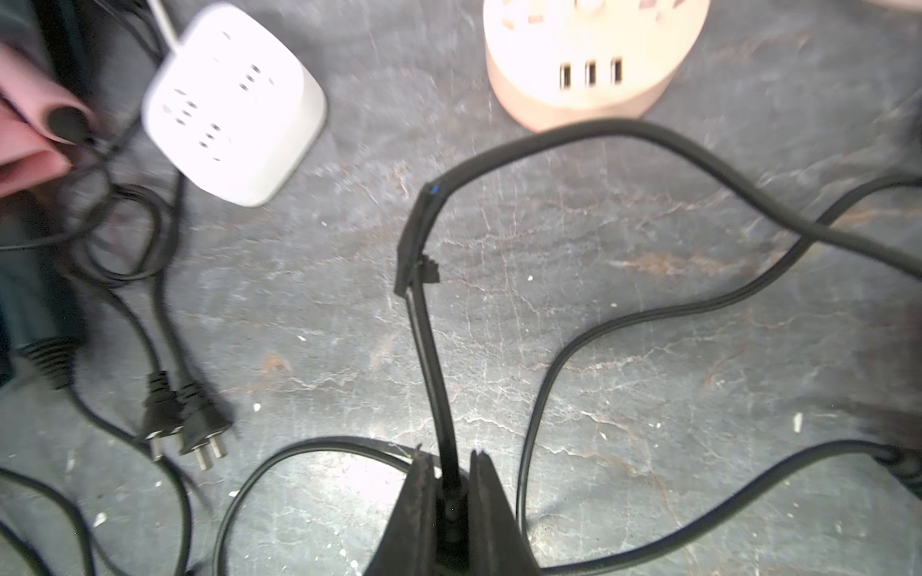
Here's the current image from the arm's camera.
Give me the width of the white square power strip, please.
4 inches.
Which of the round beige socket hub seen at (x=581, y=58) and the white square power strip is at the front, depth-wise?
The round beige socket hub.
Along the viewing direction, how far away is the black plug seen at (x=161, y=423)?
8 inches.
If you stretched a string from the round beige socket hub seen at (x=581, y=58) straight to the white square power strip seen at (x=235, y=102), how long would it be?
8 inches.
